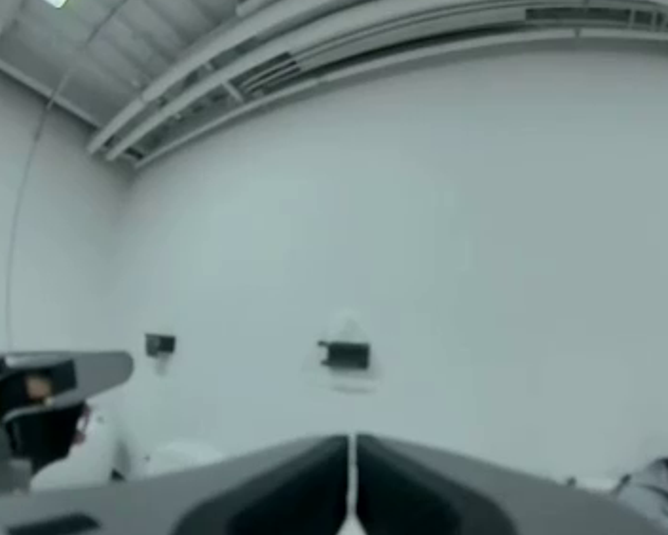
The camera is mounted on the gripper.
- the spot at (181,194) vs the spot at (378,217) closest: The spot at (378,217)
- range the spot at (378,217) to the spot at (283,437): 1000mm
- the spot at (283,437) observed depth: 1054mm
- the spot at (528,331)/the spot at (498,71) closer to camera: The spot at (528,331)
